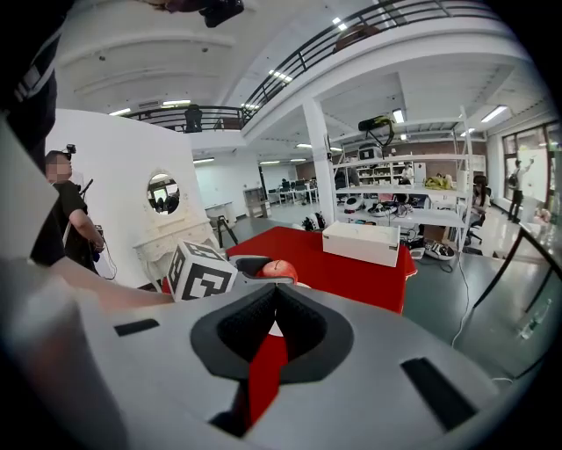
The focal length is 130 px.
Question: Please verify whether the lens is less than 7.9 m from the point at [243, 126]. Return a boolean.
Answer: True

Question: Farther one, the point at [207, 243] or the point at [207, 137]?
Answer: The point at [207, 137].

Question: How far apart are the point at [207, 243] and the point at [385, 297] in real space, point to point? Measure in m.
Answer: 1.86 m.

Question: From the camera's point of view, is the point at [354, 191] or the point at [293, 237] farther away?
Answer: The point at [354, 191].

Question: Of the two, the point at [254, 125] and the point at [385, 297], which is closest to the camera?
Answer: The point at [385, 297].

